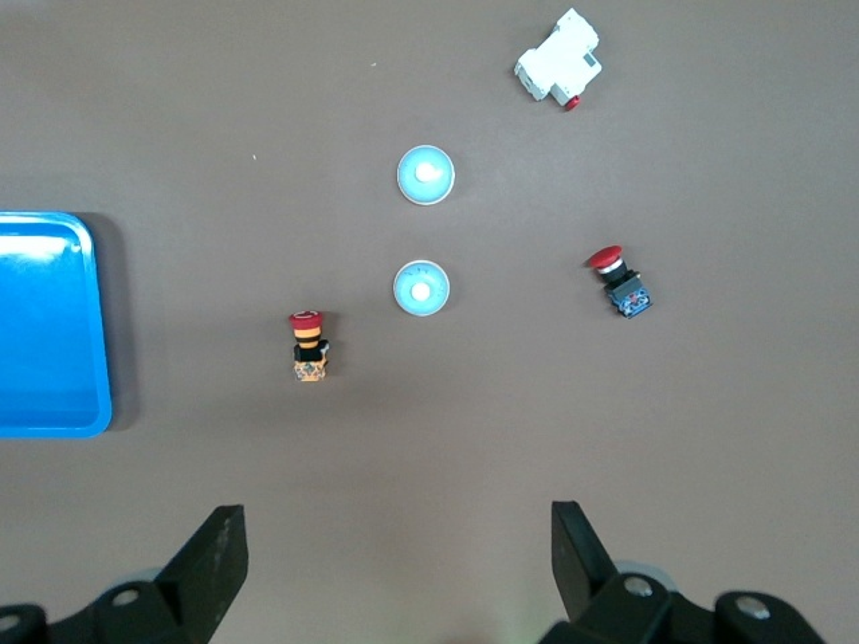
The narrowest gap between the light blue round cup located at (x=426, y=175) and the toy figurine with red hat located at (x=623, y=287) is 17.4 centimeters.
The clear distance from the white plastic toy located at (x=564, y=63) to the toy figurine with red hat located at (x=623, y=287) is 15.3 centimeters.
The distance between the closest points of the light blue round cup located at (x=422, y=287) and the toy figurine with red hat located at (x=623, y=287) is 15.7 centimeters.
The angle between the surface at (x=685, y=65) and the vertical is 90 degrees.
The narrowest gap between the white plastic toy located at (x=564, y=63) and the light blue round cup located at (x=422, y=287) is 20.2 centimeters.
